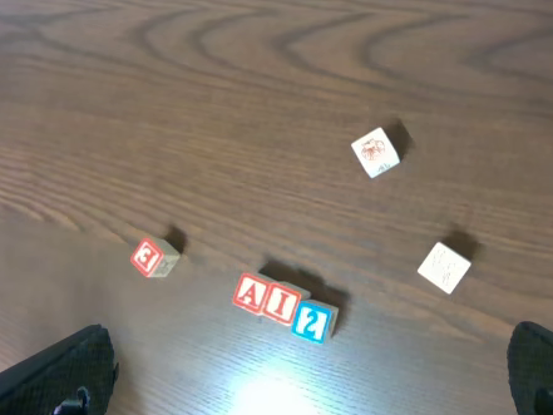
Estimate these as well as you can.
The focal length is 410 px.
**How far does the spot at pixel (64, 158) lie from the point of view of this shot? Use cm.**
52.6 cm.

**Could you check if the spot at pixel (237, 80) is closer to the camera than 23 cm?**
Nope.

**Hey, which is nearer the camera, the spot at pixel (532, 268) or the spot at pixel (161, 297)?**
The spot at pixel (532, 268).

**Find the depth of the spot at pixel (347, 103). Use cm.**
39.5 cm.

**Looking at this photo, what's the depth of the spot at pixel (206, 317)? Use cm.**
41.7 cm.

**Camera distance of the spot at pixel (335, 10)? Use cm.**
41.5 cm.

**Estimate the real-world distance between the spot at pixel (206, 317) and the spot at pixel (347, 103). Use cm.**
25.7 cm.

